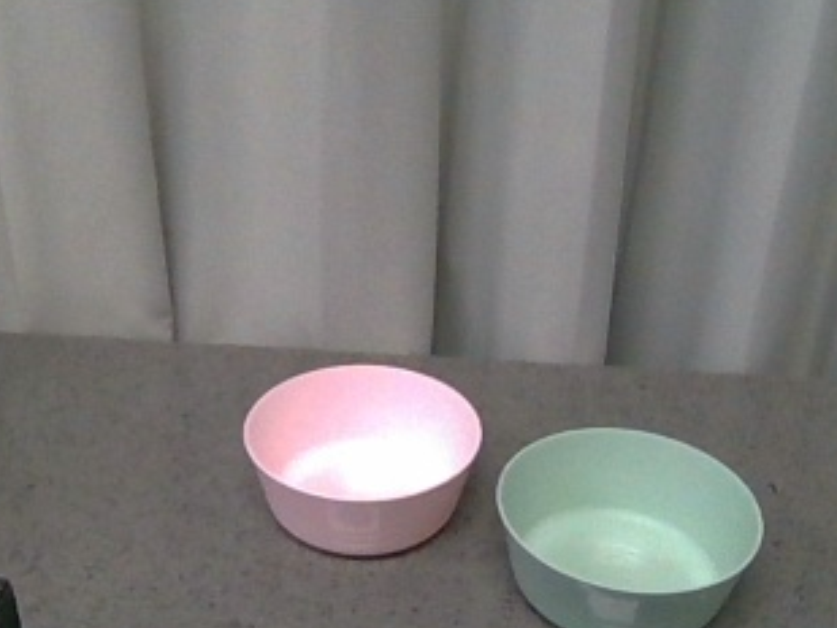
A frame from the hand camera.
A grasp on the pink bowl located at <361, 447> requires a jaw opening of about 11.2 cm.
